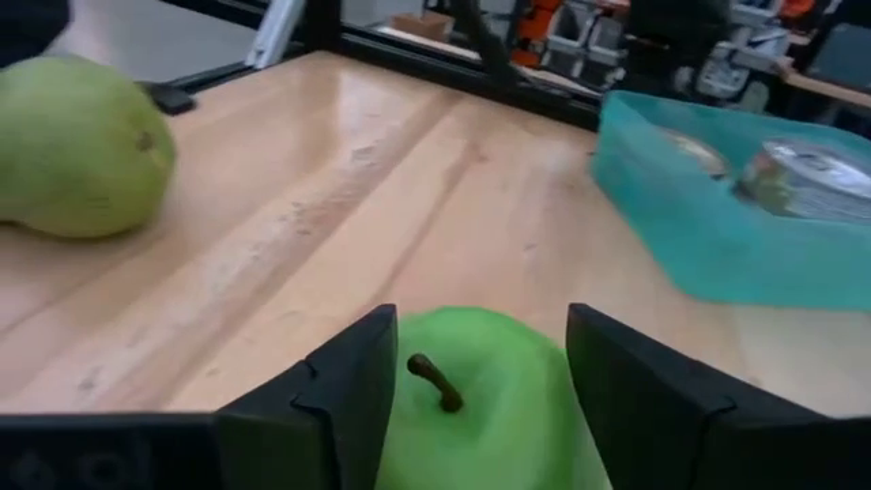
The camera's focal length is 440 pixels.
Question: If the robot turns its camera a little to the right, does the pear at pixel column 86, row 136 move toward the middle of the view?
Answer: no

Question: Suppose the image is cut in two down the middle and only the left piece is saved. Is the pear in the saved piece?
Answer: yes

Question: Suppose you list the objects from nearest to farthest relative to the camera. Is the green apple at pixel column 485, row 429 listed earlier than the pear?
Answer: yes

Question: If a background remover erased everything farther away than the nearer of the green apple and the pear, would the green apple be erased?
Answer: no

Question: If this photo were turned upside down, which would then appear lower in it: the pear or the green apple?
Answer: the pear

